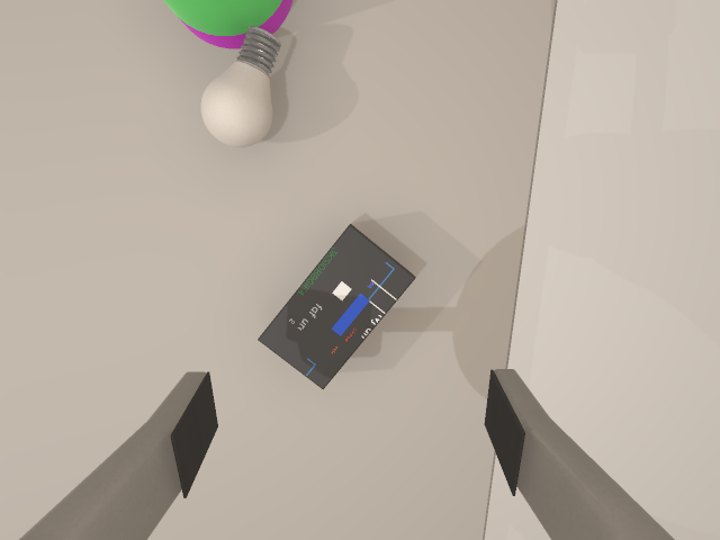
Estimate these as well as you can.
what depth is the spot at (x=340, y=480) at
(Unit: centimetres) Roughly 24.2 cm from the viewpoint.
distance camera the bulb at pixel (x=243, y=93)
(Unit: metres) About 0.187 m from the camera.
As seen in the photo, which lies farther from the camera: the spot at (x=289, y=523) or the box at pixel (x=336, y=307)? The spot at (x=289, y=523), I'd say.
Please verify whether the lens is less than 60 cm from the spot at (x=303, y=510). Yes.
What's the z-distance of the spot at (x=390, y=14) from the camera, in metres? It's about 0.212 m away.
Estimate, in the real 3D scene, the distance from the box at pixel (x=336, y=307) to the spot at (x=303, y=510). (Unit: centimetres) Close to 12.9 cm.
